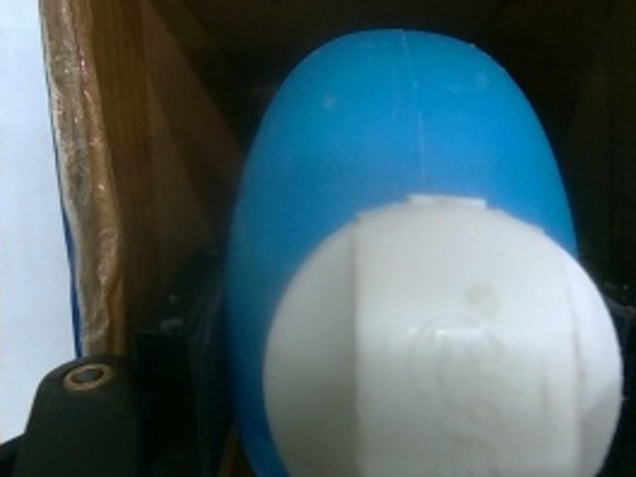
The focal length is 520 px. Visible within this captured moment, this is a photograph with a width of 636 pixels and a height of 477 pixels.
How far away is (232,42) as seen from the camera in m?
0.16

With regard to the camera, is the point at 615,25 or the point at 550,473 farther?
the point at 615,25

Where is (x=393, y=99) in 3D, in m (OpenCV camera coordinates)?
(0.010, -0.018, 0.068)

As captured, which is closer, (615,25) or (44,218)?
(615,25)

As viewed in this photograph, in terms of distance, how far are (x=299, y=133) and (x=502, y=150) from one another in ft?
0.09

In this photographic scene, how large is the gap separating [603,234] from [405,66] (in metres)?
0.05

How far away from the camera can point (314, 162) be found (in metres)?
0.07

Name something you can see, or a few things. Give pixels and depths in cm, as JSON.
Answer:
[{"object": "white cap", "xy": [442, 360], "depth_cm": 5.0}]

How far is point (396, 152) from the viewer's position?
0.07 metres

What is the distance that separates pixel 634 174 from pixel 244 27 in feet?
0.34

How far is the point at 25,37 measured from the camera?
9.95 inches

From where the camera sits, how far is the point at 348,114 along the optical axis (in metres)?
0.07

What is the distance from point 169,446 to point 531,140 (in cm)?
6.5

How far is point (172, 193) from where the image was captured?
0.10m

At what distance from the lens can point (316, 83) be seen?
2.94 inches

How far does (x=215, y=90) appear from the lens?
154mm

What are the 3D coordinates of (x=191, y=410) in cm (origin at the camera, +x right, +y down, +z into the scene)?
(-1.7, 2.3, 6.9)

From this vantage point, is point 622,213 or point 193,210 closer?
point 622,213
